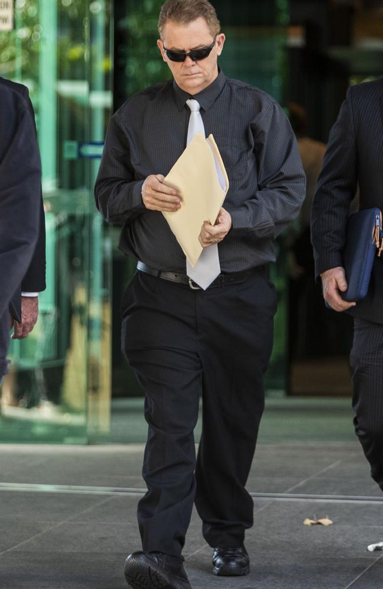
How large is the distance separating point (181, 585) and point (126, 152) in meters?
1.68

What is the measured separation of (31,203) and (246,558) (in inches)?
99.9

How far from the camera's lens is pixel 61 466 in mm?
13096

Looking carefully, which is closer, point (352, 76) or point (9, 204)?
point (9, 204)

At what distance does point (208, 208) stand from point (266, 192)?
62cm

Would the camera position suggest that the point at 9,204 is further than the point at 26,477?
No

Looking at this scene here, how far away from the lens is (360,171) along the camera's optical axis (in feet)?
27.9

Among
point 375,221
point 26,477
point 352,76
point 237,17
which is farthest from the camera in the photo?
point 352,76

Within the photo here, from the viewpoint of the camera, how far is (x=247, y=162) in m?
8.36

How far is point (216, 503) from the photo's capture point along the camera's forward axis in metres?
8.71

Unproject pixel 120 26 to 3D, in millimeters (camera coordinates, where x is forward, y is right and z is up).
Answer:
(14442, -441, 1668)

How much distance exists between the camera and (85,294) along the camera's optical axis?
14.1 m

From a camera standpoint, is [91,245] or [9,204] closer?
[9,204]

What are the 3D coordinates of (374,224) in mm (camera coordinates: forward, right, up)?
(8156, 642, 247)

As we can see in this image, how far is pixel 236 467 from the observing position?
28.6 feet

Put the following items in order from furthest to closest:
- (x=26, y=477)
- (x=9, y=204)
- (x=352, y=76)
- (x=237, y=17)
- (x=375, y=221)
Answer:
(x=352, y=76), (x=237, y=17), (x=26, y=477), (x=375, y=221), (x=9, y=204)

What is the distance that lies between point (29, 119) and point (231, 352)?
6.40 ft

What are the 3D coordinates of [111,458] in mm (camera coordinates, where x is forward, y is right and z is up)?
(13466, -466, -951)

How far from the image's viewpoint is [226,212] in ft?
26.0

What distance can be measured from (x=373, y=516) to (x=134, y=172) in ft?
8.40

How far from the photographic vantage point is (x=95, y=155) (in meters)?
13.9

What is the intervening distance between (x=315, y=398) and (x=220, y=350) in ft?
25.3

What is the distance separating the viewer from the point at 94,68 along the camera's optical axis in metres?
13.9
